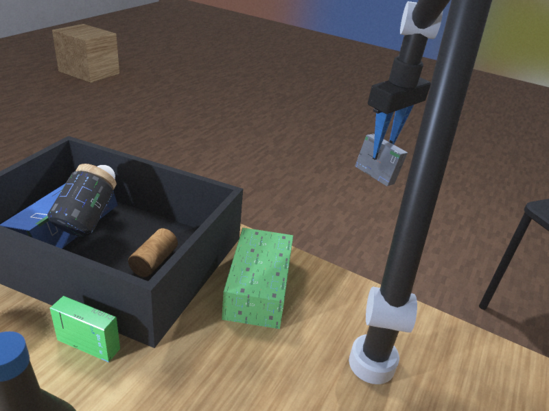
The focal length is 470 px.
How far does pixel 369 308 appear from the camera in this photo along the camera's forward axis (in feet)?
2.120

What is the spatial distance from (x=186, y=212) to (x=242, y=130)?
1932 millimetres

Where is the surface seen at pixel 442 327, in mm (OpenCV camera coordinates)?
(287, 208, 795)

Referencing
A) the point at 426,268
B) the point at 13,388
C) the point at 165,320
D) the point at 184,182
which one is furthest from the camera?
the point at 426,268

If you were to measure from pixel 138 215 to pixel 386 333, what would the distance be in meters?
0.561

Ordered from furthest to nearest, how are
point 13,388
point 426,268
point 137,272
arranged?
point 426,268 → point 137,272 → point 13,388

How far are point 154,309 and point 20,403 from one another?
31.9cm

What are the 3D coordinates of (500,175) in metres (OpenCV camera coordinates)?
(1.291, -0.170, 2.668)

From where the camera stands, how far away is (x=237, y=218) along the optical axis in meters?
0.888

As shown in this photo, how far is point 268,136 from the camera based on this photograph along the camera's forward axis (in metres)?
2.779

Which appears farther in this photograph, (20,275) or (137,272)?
(137,272)

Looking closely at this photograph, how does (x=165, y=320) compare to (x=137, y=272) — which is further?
(x=137, y=272)

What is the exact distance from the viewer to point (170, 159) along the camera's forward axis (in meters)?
2.429

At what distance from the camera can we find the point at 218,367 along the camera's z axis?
68.4cm

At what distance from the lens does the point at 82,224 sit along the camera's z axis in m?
0.772

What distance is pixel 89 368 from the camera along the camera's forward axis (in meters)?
0.661

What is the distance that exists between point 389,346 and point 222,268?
33.8 centimetres

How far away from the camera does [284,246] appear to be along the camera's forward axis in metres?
0.830

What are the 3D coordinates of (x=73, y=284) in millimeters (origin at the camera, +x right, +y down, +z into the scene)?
(-300, 118, 696)

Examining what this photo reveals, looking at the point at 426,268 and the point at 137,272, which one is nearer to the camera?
the point at 137,272

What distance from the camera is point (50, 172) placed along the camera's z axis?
93.4 centimetres

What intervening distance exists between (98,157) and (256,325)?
48.1cm

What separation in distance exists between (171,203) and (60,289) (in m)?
0.287
